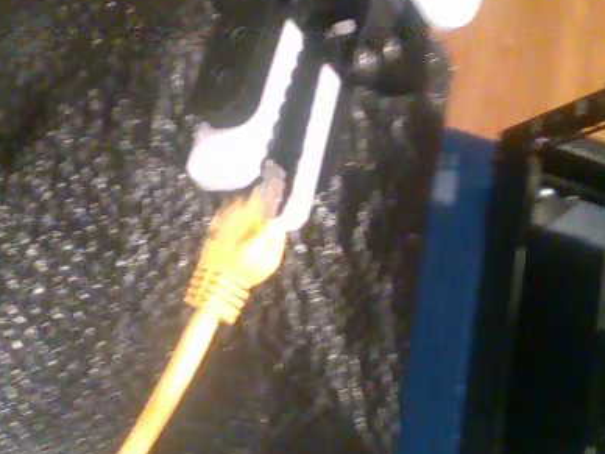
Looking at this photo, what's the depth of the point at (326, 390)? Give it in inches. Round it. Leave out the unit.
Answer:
23
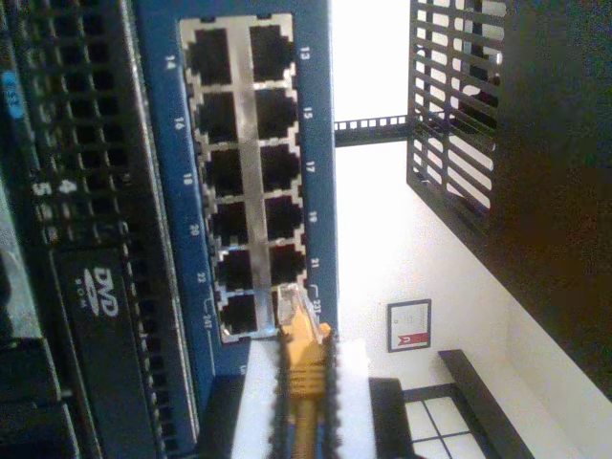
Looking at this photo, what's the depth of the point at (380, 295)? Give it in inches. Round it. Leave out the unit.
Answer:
187
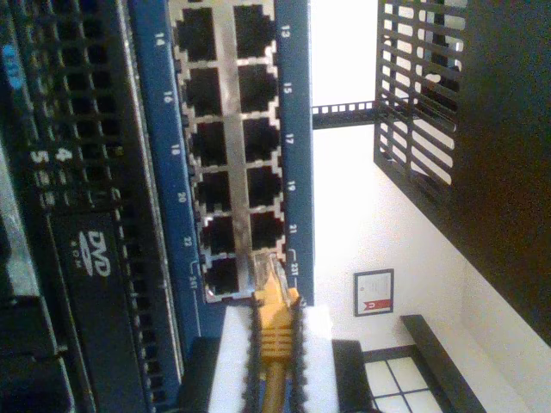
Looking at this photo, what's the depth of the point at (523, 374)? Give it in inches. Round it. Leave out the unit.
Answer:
158
